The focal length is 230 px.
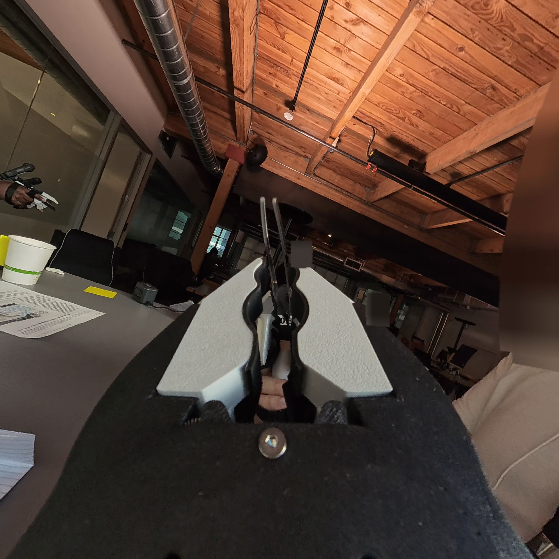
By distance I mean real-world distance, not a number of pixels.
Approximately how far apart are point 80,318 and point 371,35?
2.864 meters

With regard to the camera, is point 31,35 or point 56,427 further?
point 31,35

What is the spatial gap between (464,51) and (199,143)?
2.993 meters

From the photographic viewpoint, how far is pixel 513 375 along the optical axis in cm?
34.8

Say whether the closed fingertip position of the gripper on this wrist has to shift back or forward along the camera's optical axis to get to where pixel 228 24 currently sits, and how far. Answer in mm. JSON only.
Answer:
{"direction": "forward", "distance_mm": 2215}

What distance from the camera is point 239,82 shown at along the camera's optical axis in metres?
2.694

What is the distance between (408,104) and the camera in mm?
2460

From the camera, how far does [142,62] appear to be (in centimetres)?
289.0

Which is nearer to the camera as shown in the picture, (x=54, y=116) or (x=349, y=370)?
(x=349, y=370)

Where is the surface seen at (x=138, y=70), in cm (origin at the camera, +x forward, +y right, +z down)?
(287.7, -173.4, -256.6)

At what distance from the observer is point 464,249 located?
4.792 m

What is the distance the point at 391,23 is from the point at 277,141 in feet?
7.915

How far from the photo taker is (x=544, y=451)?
0.268 m

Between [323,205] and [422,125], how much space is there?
6.259 ft

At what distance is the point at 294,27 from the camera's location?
2153 millimetres

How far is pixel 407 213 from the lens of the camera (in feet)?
14.978

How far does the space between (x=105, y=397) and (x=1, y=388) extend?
0.393 meters

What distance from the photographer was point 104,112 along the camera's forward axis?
8.951ft

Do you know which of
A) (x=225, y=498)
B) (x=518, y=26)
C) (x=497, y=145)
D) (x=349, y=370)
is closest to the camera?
(x=225, y=498)

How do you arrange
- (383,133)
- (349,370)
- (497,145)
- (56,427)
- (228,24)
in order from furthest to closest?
(383,133), (497,145), (228,24), (56,427), (349,370)

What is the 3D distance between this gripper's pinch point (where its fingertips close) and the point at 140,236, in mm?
5428

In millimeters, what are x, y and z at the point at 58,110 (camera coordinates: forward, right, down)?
(2190, -2065, -1581)

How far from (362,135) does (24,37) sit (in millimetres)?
3330

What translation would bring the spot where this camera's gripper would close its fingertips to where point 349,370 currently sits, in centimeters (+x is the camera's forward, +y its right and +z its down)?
(-8.4, 2.1, 4.1)

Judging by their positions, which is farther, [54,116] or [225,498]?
[54,116]

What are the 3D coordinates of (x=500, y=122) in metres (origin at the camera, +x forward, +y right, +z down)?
(2.112, 1.994, -1.415)

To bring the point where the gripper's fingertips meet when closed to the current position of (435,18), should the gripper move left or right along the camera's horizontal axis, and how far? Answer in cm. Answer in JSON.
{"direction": "right", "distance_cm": 114.1}
